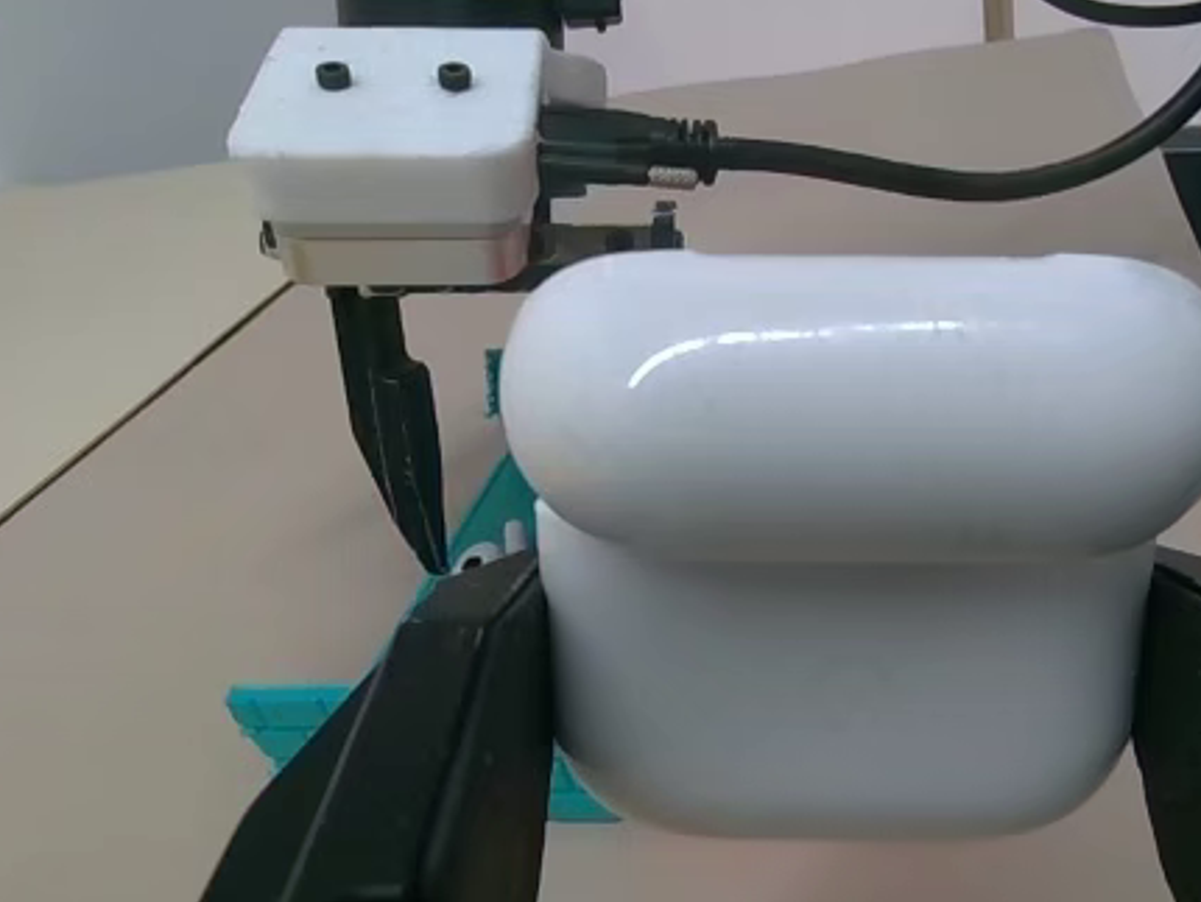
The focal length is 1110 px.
the small glossy white rounded case, width
Answer in centimetres.
~4.8 cm
